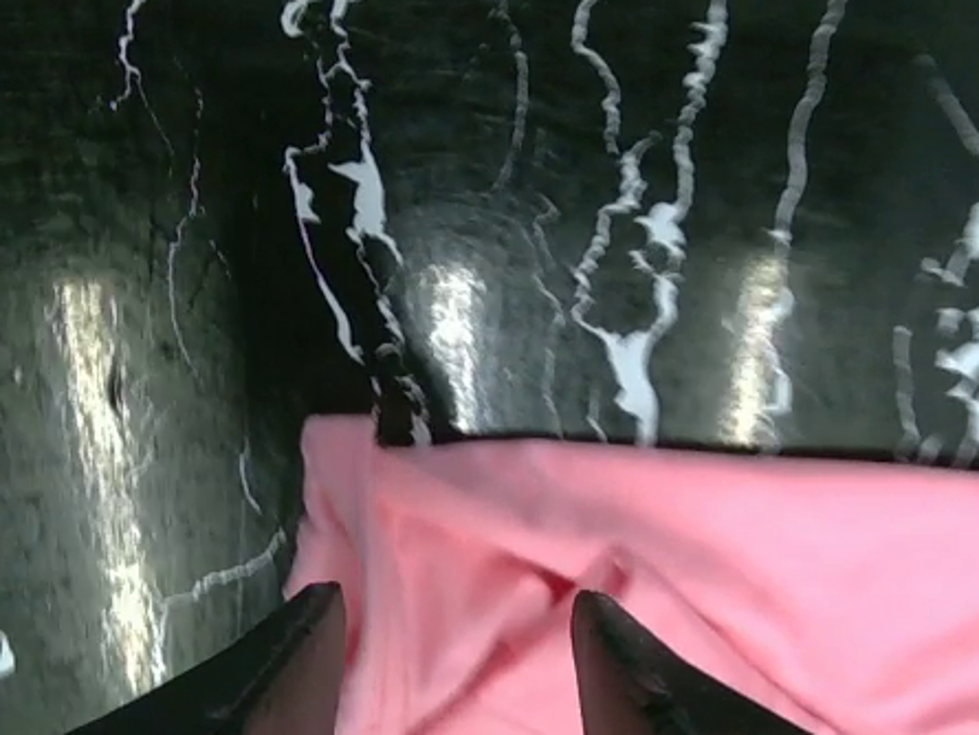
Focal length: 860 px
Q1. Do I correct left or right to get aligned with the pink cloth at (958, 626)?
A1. Pretty sure it's right.

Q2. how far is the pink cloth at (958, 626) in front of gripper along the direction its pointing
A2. 5.1 cm from the fingertips.

